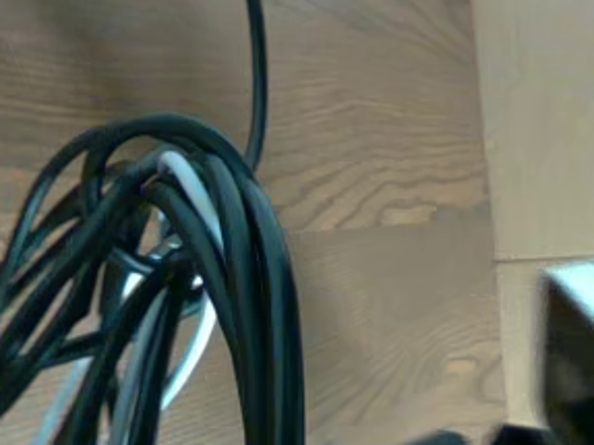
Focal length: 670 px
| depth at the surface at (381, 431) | 64.6 centimeters. |
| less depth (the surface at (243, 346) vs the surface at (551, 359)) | The surface at (243, 346). |
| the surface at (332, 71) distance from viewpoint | 63.1 centimeters. |
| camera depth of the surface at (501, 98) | 88.5 centimeters. |
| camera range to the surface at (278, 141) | 56.0 centimeters. |
